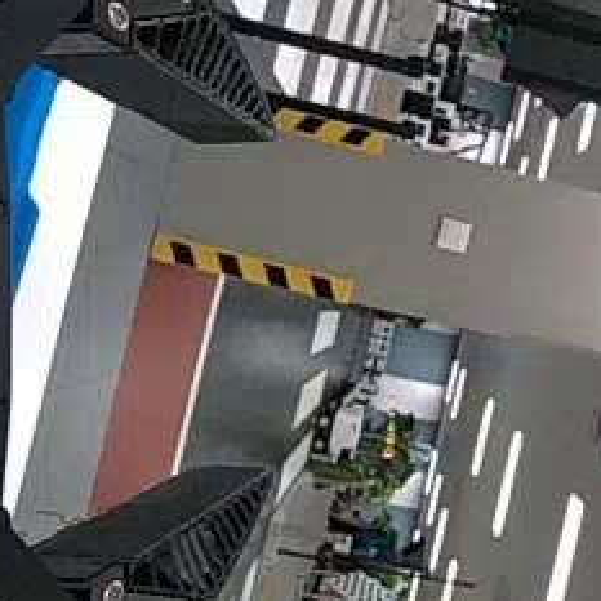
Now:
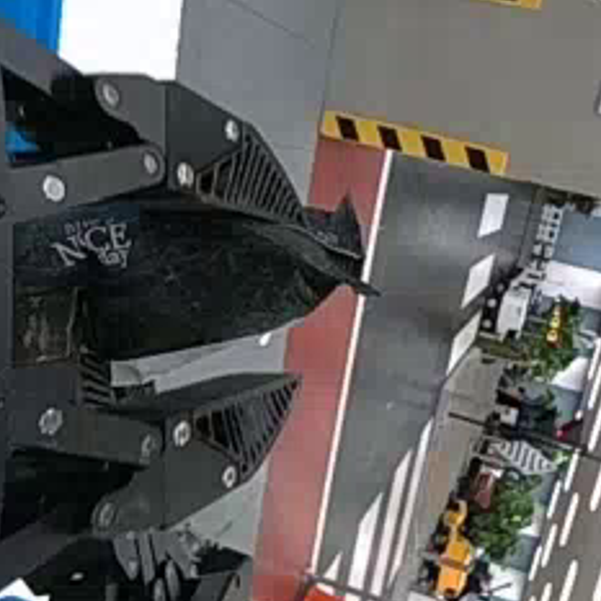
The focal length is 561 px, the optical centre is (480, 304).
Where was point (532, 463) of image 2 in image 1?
[370, 595]
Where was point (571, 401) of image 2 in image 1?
[408, 520]
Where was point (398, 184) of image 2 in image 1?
[230, 306]
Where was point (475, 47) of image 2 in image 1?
[321, 183]
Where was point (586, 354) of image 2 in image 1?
[422, 468]
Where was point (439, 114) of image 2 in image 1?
[284, 243]
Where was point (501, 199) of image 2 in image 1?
[334, 316]
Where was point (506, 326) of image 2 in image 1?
[340, 445]
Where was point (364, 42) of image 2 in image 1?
[205, 171]
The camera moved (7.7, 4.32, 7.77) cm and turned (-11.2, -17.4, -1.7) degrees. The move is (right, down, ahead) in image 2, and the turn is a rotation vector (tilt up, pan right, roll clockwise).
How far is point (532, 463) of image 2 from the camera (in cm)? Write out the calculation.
Same point in image 1: (370, 595)
Lens distortion: small
Without the rotation = (370, 595) rotated by (11.2, 17.4, 1.7) degrees = (538, 463)
Disparity in x = 538 − 532 = 6 px, too small to triangulate
Depth by eye ≈ 799.1 cm
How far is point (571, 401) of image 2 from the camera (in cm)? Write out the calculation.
Same point in image 1: (408, 520)
Lens distortion: small
Without the rotation = (408, 520) rotated by (11.2, 17.4, 1.7) degrees = (575, 402)
Disparity in x = 575 − 571 = 4 px, too small to triangulate
Depth by eye ≈ 806.5 cm
